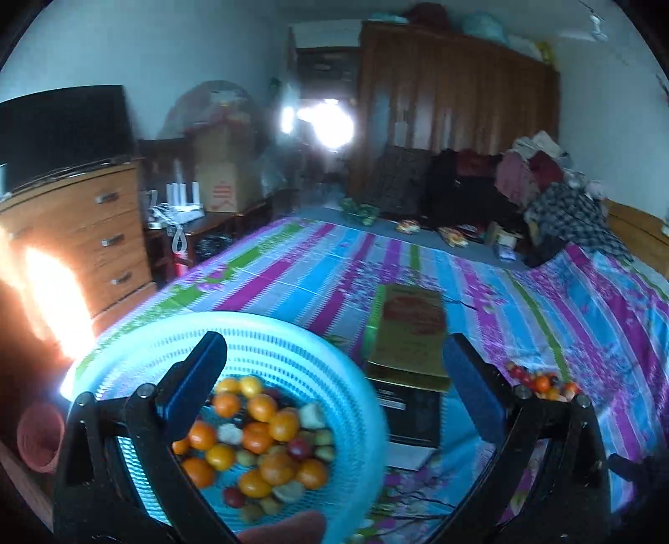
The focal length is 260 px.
Operator: Next, the distance between point (394, 139) and point (314, 416). Report lengths in feet.
Robot: 7.0
Operator: If you measured straight from point (314, 86) to point (388, 140) with a ruler, what would you get? Report lengths in feet.
Robot: 3.3
Operator: Point (388, 140) is how far from the camera? Report lengths in feet.
Robot: 6.4
Operator: Figure out the depth difference between point (314, 86) and the closer point (314, 416)
Report lengths in feet.
Robot: 6.0
Operator: How far away from the viewer does point (394, 139) sit? Report lengths in feet.
Robot: 6.3
